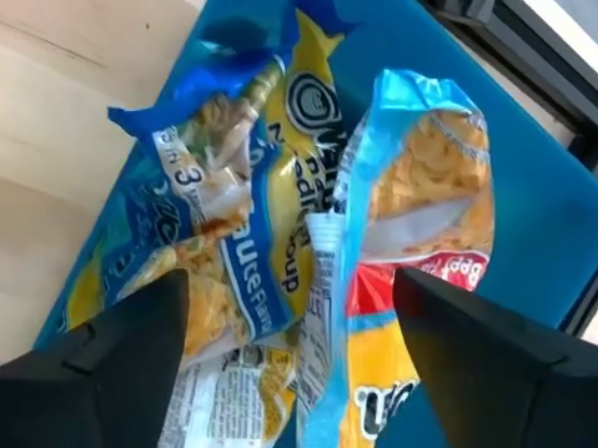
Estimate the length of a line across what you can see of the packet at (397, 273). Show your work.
True size ≈ 10.2 cm
Edge pixels: (388, 418), (410, 72)
Size in the image = √((410 − 388)² + (418 − 72)²) = 347 px
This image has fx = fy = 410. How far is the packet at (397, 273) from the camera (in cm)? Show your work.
Distance = focal length × true size / size in the image = 410 × 10.2 / 347 = 12.1 cm
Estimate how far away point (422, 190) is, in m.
0.114
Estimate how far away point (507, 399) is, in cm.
7.0
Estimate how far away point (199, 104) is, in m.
0.109
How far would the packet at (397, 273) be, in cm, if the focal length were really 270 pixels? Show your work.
Distance = focal length × true size / size in the image = 270 × 10.2 / 347 = 7.9 cm
